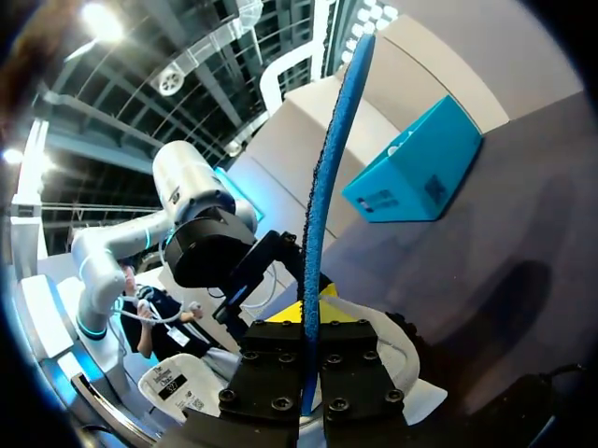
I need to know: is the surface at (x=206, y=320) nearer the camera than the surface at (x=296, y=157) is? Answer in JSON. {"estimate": false}
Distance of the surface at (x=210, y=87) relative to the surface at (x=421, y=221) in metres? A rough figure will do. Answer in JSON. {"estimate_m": 5.1}
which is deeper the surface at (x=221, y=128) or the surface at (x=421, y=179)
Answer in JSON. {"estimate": "surface at (x=221, y=128)"}
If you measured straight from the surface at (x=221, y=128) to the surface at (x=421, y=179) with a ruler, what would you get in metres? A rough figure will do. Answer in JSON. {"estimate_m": 6.3}
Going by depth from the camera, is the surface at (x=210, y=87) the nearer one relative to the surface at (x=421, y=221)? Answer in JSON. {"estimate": false}
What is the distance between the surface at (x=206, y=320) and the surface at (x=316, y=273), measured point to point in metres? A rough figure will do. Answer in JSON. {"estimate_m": 2.8}
